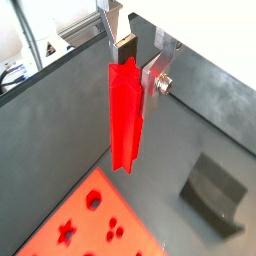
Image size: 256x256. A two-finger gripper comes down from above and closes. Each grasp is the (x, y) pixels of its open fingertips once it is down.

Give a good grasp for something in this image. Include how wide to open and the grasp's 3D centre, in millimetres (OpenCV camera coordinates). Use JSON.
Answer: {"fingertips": [[203, 228], [208, 197]], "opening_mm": 59, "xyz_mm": [186, 143, 356]}

